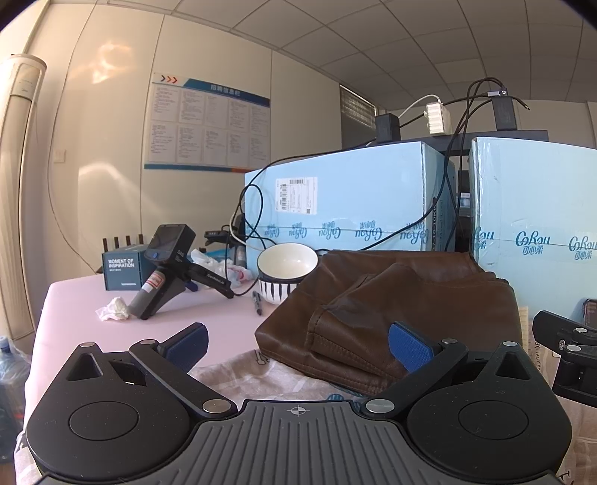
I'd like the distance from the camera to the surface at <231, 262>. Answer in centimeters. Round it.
74 cm

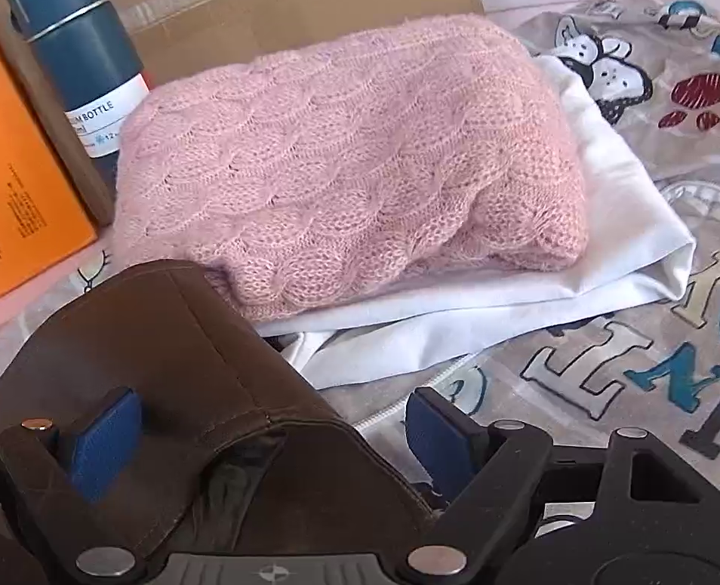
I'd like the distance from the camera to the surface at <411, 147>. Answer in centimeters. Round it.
22 cm

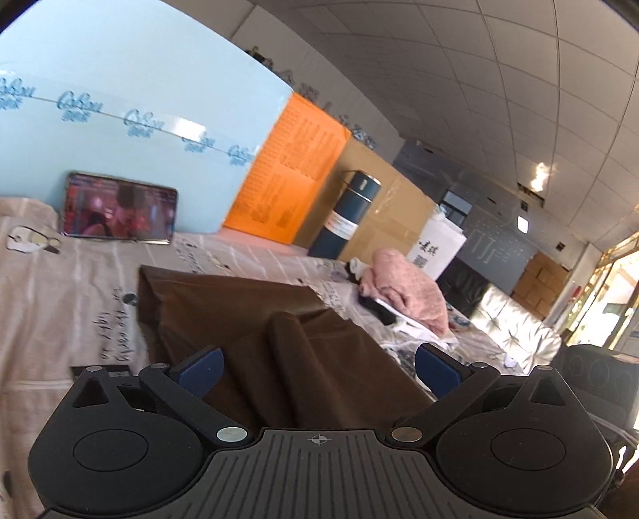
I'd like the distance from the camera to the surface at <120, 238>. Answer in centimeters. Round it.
29 cm

